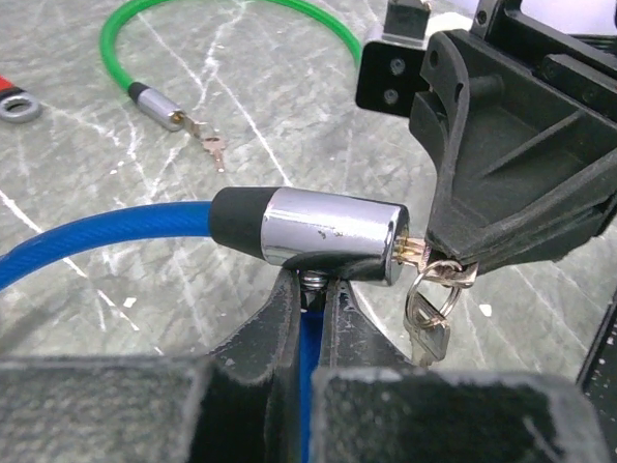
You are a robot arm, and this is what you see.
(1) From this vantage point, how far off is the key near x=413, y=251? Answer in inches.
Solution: 5.1
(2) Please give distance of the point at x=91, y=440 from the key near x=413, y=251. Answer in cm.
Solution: 10.8
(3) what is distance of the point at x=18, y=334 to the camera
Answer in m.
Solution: 0.279
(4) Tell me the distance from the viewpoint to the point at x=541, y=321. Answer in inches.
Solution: 12.3
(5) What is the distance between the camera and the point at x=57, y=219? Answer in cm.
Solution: 33.3
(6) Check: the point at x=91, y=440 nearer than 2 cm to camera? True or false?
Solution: false
